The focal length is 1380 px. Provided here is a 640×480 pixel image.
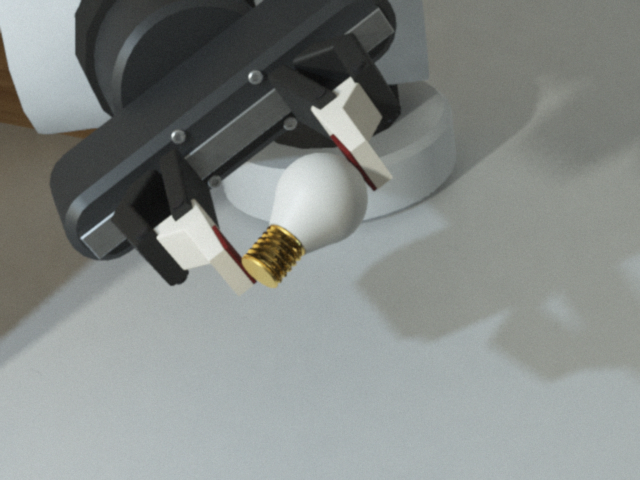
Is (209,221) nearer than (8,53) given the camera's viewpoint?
Yes

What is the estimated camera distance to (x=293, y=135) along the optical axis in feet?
2.40

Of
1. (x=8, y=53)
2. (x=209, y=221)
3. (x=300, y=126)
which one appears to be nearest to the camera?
(x=209, y=221)

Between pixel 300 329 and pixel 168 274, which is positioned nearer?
pixel 168 274

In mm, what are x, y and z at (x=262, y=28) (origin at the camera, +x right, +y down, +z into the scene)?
(-21, -77, 500)

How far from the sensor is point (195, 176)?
0.48m

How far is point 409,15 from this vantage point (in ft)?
2.23

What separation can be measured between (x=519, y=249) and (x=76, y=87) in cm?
23.1

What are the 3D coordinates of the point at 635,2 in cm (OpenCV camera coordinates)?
(21.4, -16.1, 93.4)

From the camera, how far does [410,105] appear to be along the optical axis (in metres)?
0.76

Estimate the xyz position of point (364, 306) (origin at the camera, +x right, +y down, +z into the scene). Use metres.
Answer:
(0.021, 0.032, 0.655)

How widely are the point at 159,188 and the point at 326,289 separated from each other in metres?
0.21

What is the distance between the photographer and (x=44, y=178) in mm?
826

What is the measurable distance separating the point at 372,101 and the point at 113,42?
130mm

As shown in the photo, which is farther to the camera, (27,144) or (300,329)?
(27,144)

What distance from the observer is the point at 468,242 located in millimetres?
693

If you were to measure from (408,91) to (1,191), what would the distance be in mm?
249

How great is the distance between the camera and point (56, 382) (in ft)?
2.09

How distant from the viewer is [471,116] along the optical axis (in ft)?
2.68

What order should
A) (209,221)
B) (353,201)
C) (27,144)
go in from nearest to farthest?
(353,201), (209,221), (27,144)

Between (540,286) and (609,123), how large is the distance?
173mm

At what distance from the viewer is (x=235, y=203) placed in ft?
2.46

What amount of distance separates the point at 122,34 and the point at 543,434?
230 millimetres
